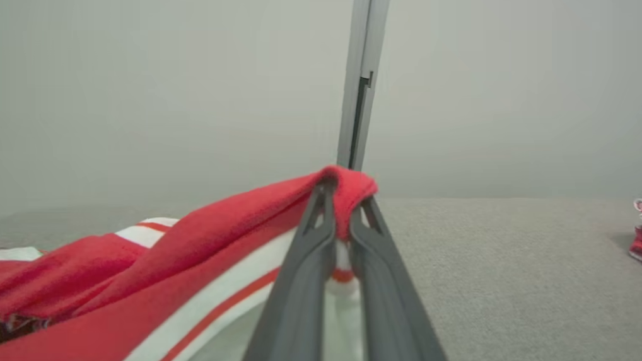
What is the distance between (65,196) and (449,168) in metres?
0.89

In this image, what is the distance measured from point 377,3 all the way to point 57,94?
636 millimetres

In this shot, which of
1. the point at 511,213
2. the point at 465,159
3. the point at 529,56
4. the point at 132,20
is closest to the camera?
the point at 511,213

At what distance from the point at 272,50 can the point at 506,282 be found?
1.782 ft

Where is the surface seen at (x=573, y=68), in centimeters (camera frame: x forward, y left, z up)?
(64.7, -58.7, 26.1)

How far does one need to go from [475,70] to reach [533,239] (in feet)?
1.38

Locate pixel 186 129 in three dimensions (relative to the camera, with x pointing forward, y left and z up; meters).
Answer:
(0.659, 0.276, 0.106)

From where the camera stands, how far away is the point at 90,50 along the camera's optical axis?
0.58m

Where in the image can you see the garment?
[105, 289]

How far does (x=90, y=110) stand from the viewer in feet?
2.06

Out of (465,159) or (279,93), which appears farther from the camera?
(465,159)

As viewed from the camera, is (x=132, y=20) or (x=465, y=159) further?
(x=465, y=159)

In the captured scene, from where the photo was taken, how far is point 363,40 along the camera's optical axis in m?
0.60

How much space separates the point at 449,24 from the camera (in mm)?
592

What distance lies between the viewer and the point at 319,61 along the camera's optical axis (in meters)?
0.61

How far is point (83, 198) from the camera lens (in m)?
0.71

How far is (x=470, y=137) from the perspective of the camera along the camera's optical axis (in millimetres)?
718

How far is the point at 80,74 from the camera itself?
0.59 m
